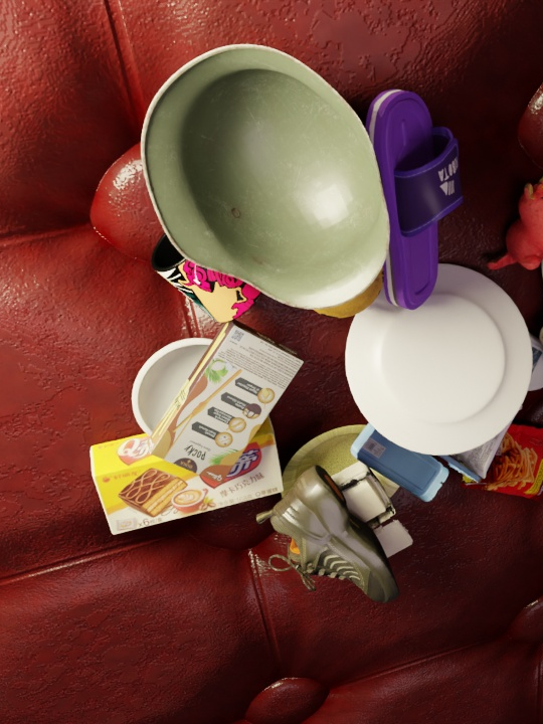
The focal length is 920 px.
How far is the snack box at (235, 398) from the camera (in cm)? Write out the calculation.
Edge pixels: (265, 338), (178, 465)
Actual size parallel to the image plane ≈ 18.7 cm
Size in pixels = √((265 - 178)² + (465 - 338)²) = 154 px
Distance from the camera = focal length · actual size / size in pixels = 920 · 18.7 / 154 = 111.7 cm
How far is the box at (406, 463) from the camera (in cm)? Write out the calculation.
Edge pixels: (358, 435), (442, 486)
Actual size parallel to the image plane ≈ 13.5 cm
Size in pixels = √((442 - 358)² + (486 - 435)²) = 98 px
Distance from the camera = focal length · actual size / size in pixels = 920 · 13.5 / 98 = 126.7 cm
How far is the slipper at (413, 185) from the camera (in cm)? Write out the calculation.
Edge pixels: (394, 89), (418, 308)
Actual size parallel to the image plane ≈ 24.7 cm
Size in pixels = √((418 - 394)² + (308 - 89)²) = 220 px
Distance from the camera = focal length · actual size / size in pixels = 920 · 24.7 / 220 = 103.3 cm
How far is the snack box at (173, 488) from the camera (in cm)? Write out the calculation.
Edge pixels: (96, 490), (276, 445)
Actual size parallel to the image plane ≈ 24.2 cm
Size in pixels = √((276 - 96)² + (490 - 445)²) = 186 px
Distance from the camera = focal length · actual size / size in pixels = 920 · 24.2 / 186 = 119.7 cm
